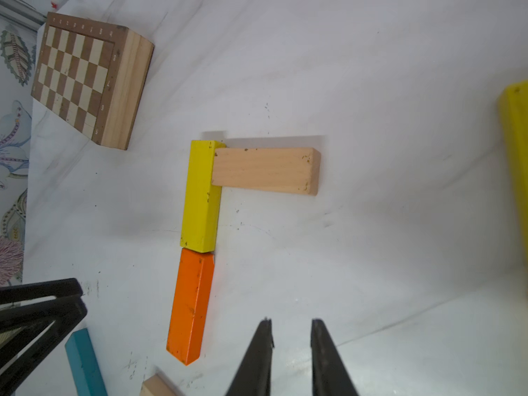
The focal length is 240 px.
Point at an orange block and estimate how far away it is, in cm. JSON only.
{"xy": [197, 265], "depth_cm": 19.7}
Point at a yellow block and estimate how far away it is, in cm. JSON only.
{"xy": [197, 237], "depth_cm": 19.7}
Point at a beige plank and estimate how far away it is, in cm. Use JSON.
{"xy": [269, 170], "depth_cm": 16.8}
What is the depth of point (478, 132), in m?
0.126
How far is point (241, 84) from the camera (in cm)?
20.4
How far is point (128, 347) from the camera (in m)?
0.260
